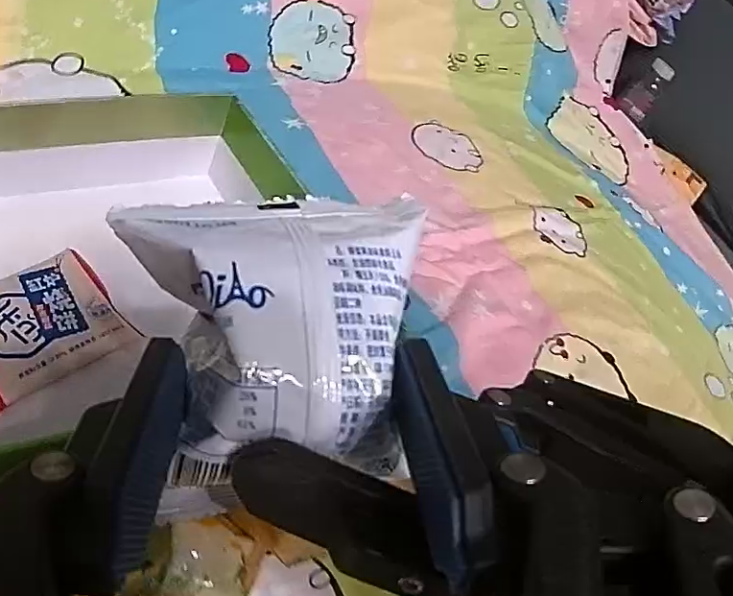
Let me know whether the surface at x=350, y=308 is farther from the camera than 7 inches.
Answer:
no
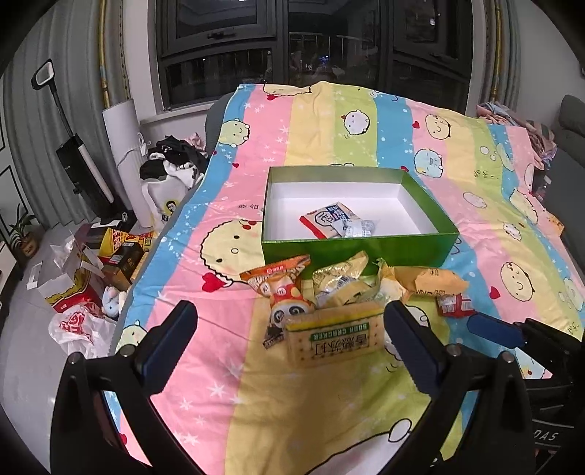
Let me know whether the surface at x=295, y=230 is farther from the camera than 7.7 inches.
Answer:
yes
